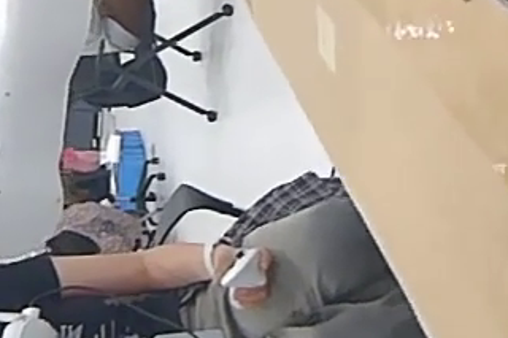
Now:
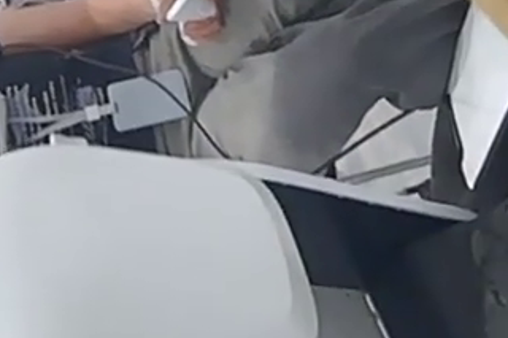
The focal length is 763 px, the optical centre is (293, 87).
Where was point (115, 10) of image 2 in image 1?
[169, 266]
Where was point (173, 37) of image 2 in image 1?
[221, 298]
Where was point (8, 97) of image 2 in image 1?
[61, 335]
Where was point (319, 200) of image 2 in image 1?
out of view
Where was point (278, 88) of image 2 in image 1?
out of view
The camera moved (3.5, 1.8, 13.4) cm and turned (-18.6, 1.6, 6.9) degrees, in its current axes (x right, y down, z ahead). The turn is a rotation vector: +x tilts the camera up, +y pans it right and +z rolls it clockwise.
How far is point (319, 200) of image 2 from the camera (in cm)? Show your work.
In image 1: out of view, so can't triangulate
Depth ≈ 63.4 cm
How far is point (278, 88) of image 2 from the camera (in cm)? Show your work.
In image 1: out of view, so can't triangulate
Depth ≈ 90.1 cm
